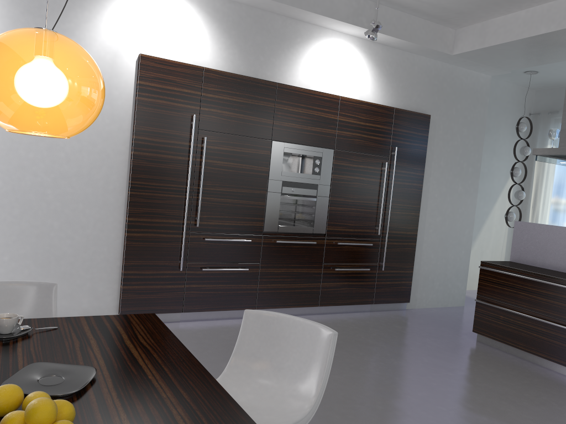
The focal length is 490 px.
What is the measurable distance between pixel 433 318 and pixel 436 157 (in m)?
2.05

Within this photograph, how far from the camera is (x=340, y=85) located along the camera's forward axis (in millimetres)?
5532

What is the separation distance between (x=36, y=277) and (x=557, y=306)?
15.1ft

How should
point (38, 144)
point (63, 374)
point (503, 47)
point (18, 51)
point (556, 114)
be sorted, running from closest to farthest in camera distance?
1. point (18, 51)
2. point (63, 374)
3. point (38, 144)
4. point (503, 47)
5. point (556, 114)

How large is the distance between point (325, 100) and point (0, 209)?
10.9ft

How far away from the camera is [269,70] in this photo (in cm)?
509

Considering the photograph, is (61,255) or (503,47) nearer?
(61,255)

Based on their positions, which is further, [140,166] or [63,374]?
[140,166]

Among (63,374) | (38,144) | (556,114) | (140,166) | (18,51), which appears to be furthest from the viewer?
(556,114)

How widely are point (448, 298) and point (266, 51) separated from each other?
4.09 meters

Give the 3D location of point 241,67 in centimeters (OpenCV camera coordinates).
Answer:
(-41, -146, 494)

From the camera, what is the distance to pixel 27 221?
4.15m

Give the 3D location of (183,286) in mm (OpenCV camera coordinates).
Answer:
(-972, 734, 4801)

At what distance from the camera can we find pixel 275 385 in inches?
90.6

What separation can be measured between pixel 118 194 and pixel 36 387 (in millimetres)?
3229

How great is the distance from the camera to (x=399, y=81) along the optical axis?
234 inches

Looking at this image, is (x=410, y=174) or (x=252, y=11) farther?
(x=410, y=174)

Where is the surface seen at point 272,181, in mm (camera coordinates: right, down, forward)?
(-113, -323, 5161)

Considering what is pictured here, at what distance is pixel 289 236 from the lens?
5.33 m

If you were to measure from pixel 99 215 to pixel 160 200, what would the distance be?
1.83 feet

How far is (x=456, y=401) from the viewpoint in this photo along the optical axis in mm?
3575

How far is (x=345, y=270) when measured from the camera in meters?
5.68

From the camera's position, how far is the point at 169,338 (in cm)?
199
